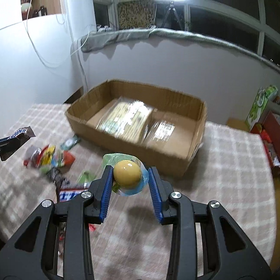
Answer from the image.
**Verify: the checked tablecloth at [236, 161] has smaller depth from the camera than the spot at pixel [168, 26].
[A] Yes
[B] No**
[A] Yes

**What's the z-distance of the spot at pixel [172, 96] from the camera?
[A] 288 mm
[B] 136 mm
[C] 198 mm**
[A] 288 mm

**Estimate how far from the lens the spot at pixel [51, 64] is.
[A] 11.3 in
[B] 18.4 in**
[B] 18.4 in

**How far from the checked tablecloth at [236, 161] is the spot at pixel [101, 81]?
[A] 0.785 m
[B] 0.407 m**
[A] 0.785 m

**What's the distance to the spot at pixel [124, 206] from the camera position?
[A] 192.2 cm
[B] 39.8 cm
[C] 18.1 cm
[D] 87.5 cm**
[C] 18.1 cm

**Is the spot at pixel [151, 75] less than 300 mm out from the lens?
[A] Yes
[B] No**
[B] No

